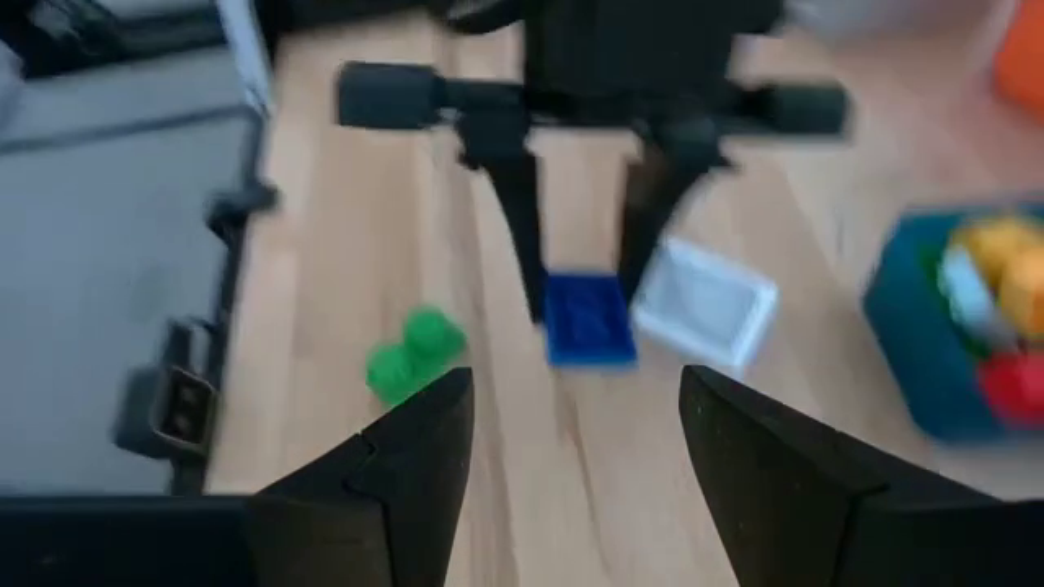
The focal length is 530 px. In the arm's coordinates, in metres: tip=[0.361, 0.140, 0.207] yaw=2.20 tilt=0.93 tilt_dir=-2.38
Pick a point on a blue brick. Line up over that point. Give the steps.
Blue brick: pixel (584, 307)
Going straight down, the gripper lands at: (609, 534)
Gap right in the image ≈ 0.000 m
Gap up in the image ≈ 0.074 m
Image right, in the arm's axes = (cos(yaw), sin(yaw)) = (cos(2.20), sin(2.20)) = (-0.589, 0.808)
Image up, in the arm's axes = (-sin(yaw), cos(yaw)) = (-0.808, -0.589)
Move = gap right * image right + gap up * image up = 0.000 * (-0.589, 0.808) + 0.074 * (-0.808, -0.589) = (-0.060, -0.044) m
Goal = tip + move = (0.361, 0.140) + (-0.060, -0.044) = (0.301, 0.096) m
Length of the move = sqrt((-0.060)^2 + (-0.044)^2) = 0.074 m
Lined up before the move (within 0.02 m)? 0.074 >= 0.02, so no
